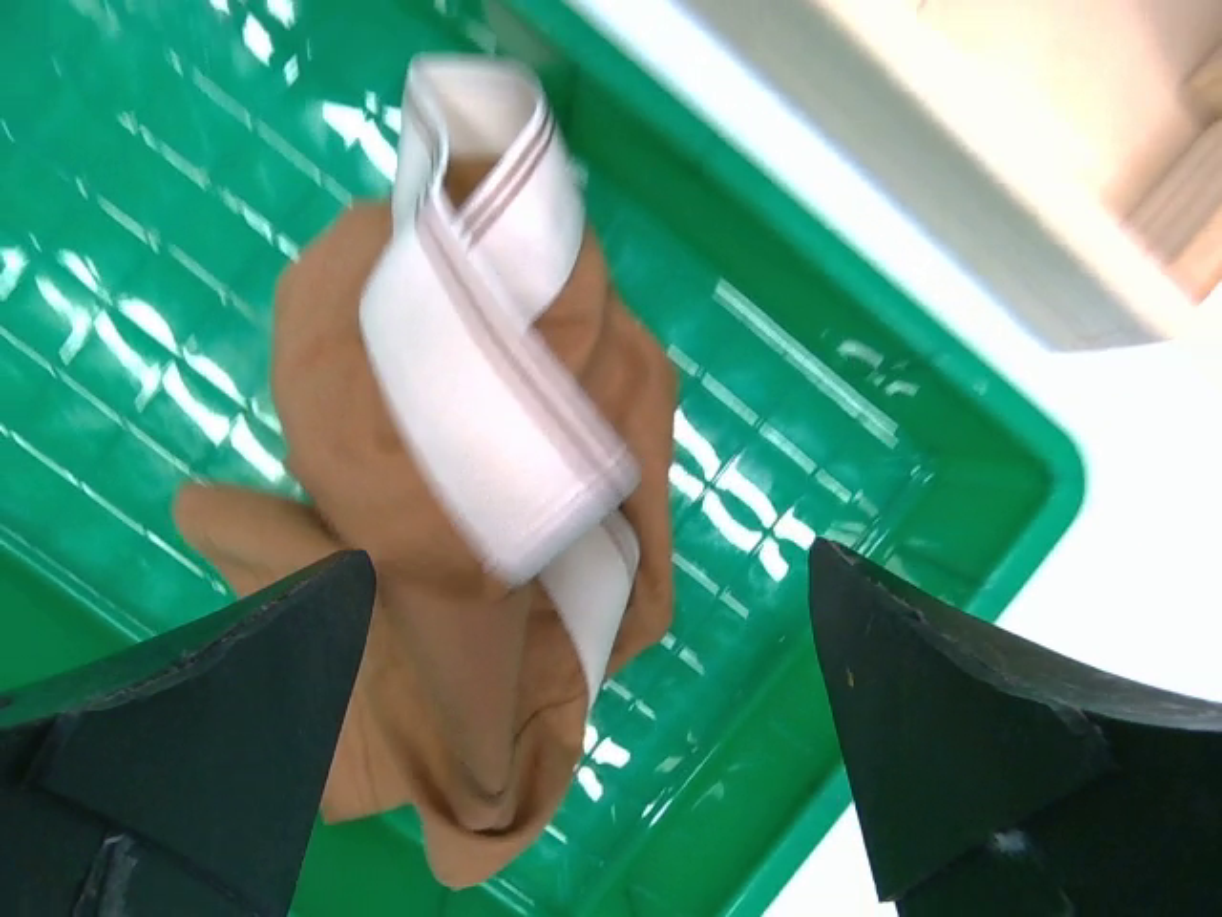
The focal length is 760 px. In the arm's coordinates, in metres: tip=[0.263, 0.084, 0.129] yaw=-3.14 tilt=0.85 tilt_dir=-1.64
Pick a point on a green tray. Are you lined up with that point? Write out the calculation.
Green tray: pixel (184, 138)
Spot straight below the gripper: (573, 512)
Gap right in the picture ≈ -0.125 m
Gap up in the picture ≈ 0.124 m
Picture right, in the arm's axes = (cos(yaw), sin(yaw)) = (cos(-3.14), sin(-3.14)) = (-1.000, -0.002)
Picture up, in the arm's axes = (-sin(yaw), cos(yaw)) = (0.002, -1.000)
Move = gap right × picture right + gap up × picture up = -0.125 × (-1.000, -0.002) + 0.124 × (0.002, -1.000) = (0.125, -0.124) m
New position = tip + move = (0.263, 0.084) + (0.125, -0.124) = (0.388, -0.040) m
Length of the move = √(0.125² + (-0.124)²) = 0.176 m
Lined up (within 0.02 m)? 0.176 ≥ 0.02, so no
